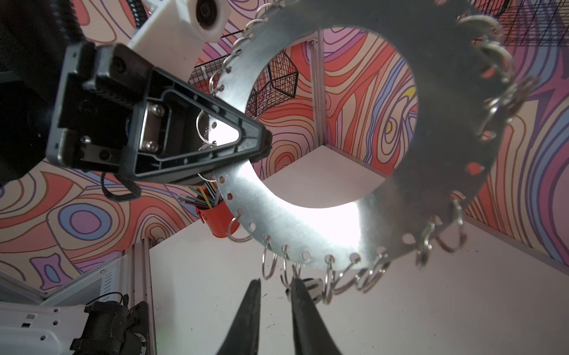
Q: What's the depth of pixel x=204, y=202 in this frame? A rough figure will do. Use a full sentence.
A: Measured from the camera, pixel x=204, y=202 is 22 inches away.
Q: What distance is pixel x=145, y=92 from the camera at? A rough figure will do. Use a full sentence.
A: Relative to the camera, pixel x=145, y=92 sits at a depth of 5 inches.
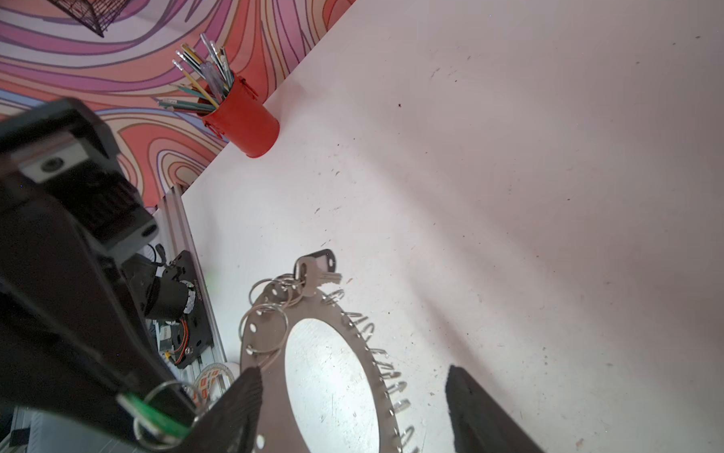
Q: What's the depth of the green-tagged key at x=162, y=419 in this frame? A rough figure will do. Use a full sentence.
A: Measured from the camera, the green-tagged key at x=162, y=419 is 3 inches away.
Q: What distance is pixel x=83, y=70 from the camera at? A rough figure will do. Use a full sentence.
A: Relative to the camera, pixel x=83, y=70 sits at a depth of 17 inches.
